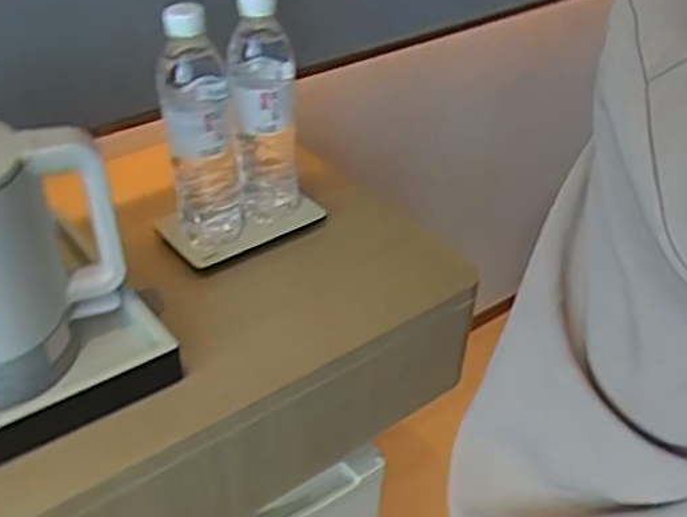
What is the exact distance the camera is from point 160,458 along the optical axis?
1.889 feet

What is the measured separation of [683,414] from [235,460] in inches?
16.66

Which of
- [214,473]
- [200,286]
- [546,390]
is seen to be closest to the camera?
[546,390]

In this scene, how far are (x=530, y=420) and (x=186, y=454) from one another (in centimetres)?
33.0

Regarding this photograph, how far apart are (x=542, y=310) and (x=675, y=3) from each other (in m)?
0.14

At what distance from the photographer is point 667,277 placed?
265mm

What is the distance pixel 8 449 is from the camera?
0.55 m

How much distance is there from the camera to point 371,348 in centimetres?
68.3

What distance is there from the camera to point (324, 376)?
65.7 cm

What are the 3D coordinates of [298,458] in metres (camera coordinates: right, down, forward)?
(-0.043, 0.191, 0.707)

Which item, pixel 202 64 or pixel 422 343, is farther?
pixel 422 343

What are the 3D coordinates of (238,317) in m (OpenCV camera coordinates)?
(-0.097, 0.055, 0.695)

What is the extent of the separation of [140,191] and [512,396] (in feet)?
2.07

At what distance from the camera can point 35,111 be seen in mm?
908

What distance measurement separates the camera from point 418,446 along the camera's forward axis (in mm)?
1292

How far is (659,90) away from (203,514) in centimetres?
54.9

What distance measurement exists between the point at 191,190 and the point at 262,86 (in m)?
0.12

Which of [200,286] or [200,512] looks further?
[200,286]

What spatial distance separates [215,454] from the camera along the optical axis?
2.021ft

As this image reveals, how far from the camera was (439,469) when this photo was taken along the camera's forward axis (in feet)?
4.32

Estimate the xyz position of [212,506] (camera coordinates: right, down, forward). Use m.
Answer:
(-0.117, 0.221, 0.658)

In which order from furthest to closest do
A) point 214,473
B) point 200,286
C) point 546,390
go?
point 200,286
point 214,473
point 546,390

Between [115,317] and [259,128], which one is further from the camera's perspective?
[259,128]
